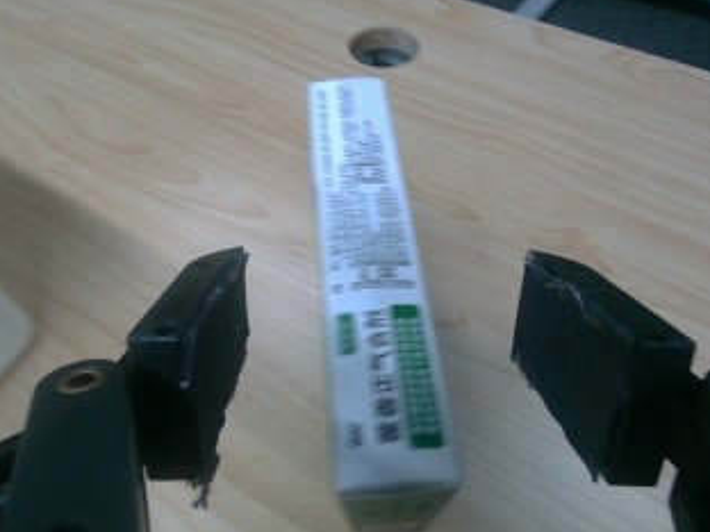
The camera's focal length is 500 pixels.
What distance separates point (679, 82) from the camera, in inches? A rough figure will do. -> 13 inches.
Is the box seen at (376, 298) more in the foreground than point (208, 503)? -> Yes.
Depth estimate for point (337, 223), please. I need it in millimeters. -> 144 millimeters.
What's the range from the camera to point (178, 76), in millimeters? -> 334 millimeters.
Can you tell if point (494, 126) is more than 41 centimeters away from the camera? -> No.
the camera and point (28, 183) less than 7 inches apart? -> No.
